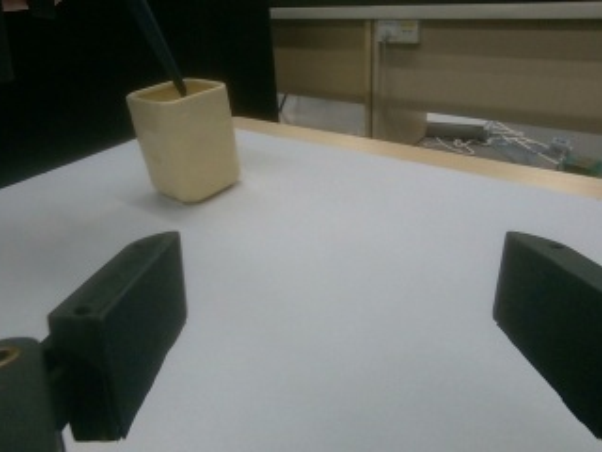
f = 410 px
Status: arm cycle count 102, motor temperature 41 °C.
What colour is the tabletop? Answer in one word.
White
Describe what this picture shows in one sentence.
Two dark gripper fingers reach over a pale tabletop where a cream-coloured cup stands with a dark, thin object in it, with panelling and some loose cables in the background.
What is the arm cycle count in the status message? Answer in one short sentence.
The arm cycle count is 102.
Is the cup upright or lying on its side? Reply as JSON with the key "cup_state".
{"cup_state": "upright"}
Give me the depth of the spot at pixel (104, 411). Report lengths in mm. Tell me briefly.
Approximately 66 millimeters.
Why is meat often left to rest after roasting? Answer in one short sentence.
Resting helps the meat keep more of its juices when it is cut.
